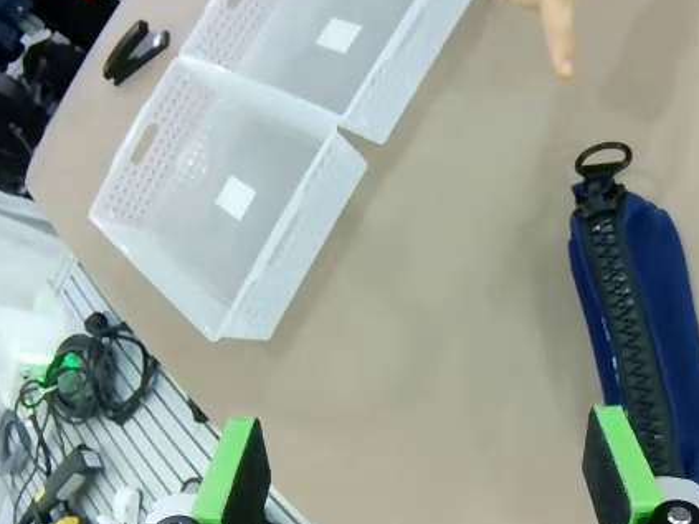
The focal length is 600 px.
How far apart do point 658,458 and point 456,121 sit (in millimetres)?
336

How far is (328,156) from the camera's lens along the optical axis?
1.647 feet

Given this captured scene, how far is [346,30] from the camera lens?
62.4 centimetres

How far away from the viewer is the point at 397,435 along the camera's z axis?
470mm

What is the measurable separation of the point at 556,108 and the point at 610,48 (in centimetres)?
7.3

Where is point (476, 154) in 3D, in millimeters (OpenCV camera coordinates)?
(107, -92, 498)

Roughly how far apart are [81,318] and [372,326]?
2.244ft

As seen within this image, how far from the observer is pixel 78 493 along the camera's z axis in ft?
2.874

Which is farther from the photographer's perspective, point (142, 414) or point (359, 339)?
point (142, 414)

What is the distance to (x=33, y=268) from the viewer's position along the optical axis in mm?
2089

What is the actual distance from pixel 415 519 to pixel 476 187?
0.275 metres

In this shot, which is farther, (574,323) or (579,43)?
(579,43)

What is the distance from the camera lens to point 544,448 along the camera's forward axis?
0.403 m

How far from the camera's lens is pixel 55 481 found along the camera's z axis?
0.855 m

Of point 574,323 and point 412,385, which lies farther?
point 412,385

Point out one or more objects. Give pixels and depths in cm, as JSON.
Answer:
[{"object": "pouch", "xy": [646, 329], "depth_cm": 30.5}]

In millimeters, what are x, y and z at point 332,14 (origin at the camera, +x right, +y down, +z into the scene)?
(-23, -280, 644)

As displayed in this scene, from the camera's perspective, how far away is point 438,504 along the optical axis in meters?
0.434
